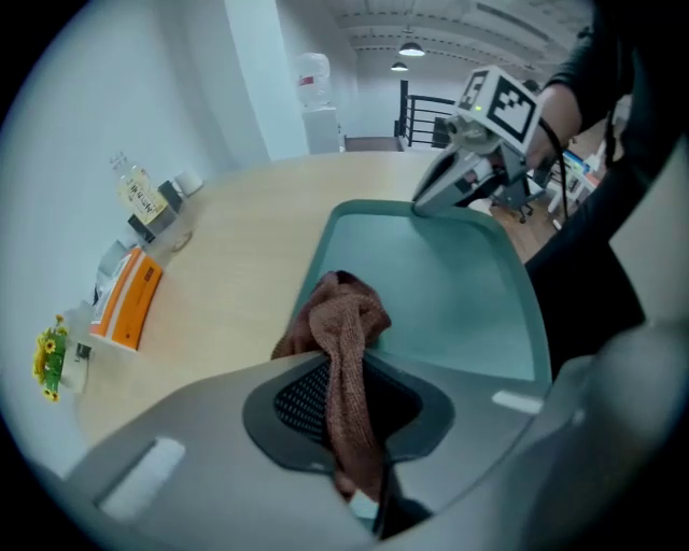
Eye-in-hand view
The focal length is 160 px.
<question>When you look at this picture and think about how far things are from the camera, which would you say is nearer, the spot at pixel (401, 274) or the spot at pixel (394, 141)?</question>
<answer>spot at pixel (401, 274)</answer>
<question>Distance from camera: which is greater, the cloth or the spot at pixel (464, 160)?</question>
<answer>spot at pixel (464, 160)</answer>
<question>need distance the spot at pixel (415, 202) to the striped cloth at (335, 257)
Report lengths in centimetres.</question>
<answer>striped cloth not visible</answer>
